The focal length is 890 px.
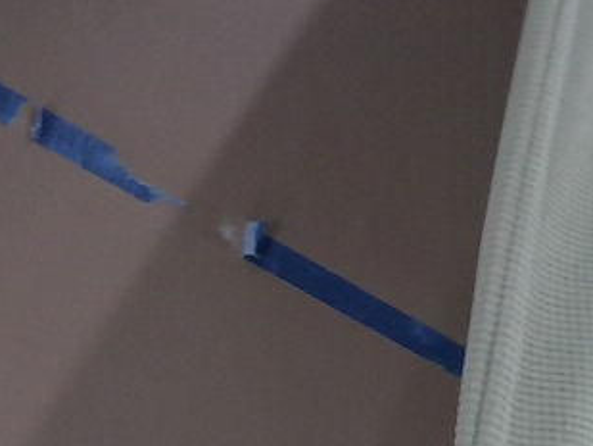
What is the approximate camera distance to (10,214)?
0.897 ft

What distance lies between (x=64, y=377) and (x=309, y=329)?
7.7 centimetres

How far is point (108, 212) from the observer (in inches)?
10.93

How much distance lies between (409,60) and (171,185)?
86 millimetres

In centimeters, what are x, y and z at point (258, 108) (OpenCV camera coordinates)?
(-1.2, -3.5, 28.4)

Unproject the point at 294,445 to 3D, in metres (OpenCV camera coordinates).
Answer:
(-0.001, 0.073, 0.290)

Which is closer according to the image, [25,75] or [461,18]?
[25,75]

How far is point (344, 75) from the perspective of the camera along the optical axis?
11.35 inches

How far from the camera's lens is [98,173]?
27.7cm

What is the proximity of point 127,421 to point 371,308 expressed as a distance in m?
0.085

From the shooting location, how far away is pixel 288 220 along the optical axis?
0.286m

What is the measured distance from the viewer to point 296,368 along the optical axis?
28.8 centimetres

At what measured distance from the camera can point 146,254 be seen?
11.00 inches

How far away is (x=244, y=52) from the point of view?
0.283 metres

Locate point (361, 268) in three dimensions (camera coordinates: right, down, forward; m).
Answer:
(0.021, 0.015, 0.290)

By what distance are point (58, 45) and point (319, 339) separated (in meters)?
0.119

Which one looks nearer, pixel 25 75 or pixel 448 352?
pixel 25 75

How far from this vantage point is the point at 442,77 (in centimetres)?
29.3

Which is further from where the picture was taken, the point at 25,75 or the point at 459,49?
the point at 459,49

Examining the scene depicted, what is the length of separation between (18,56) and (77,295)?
7.1cm

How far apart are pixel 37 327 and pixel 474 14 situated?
0.170 metres
